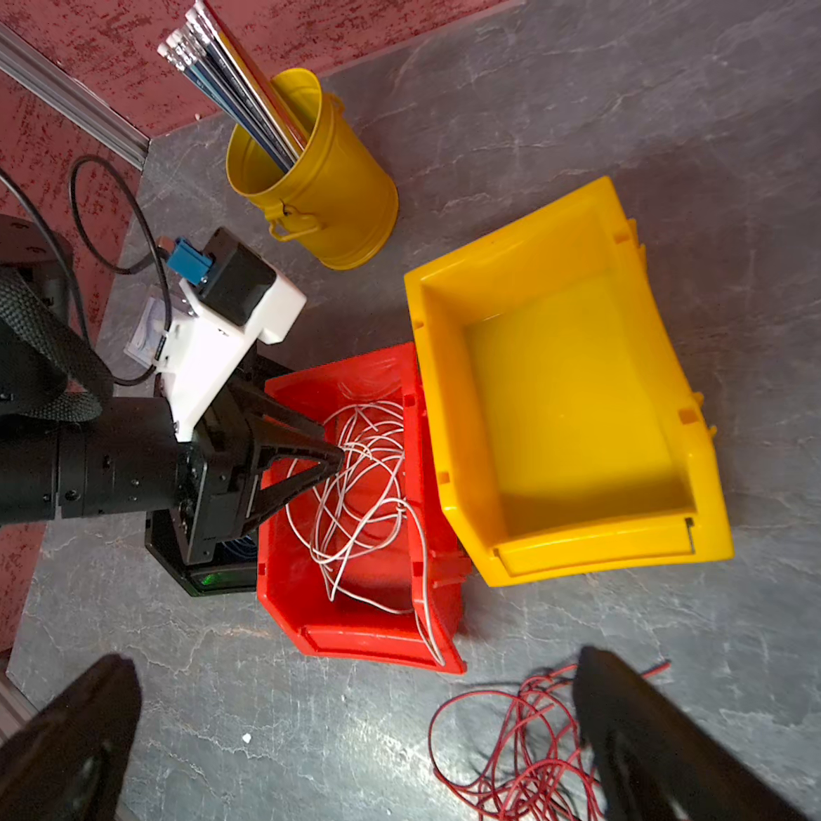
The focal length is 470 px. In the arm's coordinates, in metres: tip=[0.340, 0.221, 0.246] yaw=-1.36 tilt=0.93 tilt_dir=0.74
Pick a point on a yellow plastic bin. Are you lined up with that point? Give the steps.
Yellow plastic bin: at (575, 463)
Going straight down, the gripper lands at: (571, 611)
Error right in the picture: about 0.013 m
Error up in the picture: about 0.080 m
Picture right, in the arm's axes = (cos(yaw), sin(yaw)) = (cos(-1.36), sin(-1.36)) = (0.209, -0.978)
Picture up, in the arm's axes = (-sin(yaw), cos(yaw)) = (0.978, 0.209)
Move = error right * picture right + error up * picture up = 0.013 * (0.209, -0.978) + 0.080 * (0.978, 0.209) = (0.081, 0.004) m
Goal = tip + move = (0.340, 0.221) + (0.081, 0.004) = (0.421, 0.225) m
Distance to move = sqrt(0.081^2 + 0.004^2) = 0.081 m
Lined up (within 0.02 m)? 0.081 >= 0.02, so no
